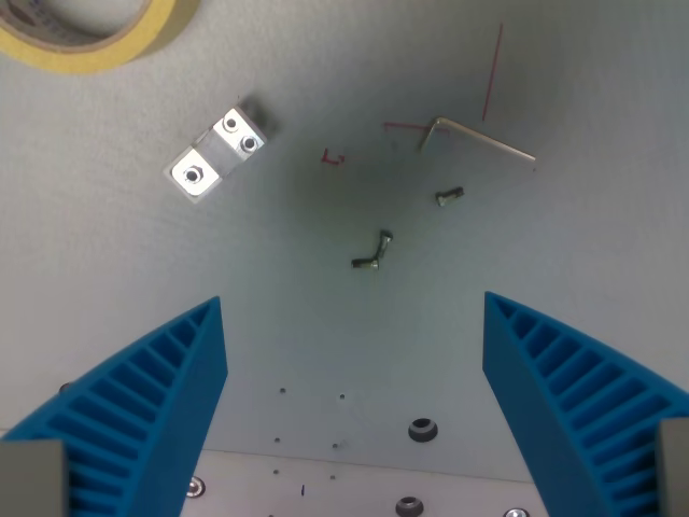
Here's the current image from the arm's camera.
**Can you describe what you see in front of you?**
I'm looking down at a grey surface with a few small screws near the middle, an L-shaped metal tool, and a small silver and clear part with nuts on it. A yellow roll of tape is partly in view in a corner, and there are a few red marks on the surface. My two blue ribbed fingers come in from either side.

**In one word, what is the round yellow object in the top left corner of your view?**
Tape

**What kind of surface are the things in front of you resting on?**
A smooth grey tabletop

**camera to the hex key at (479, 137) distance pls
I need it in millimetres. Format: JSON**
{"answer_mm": 270}

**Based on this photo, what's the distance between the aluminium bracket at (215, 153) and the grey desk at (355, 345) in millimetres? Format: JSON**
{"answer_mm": 114}

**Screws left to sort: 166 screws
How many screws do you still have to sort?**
I still have 166 screws left to sort.

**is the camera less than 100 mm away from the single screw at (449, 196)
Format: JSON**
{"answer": false}

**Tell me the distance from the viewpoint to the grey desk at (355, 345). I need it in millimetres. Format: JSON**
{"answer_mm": 313}

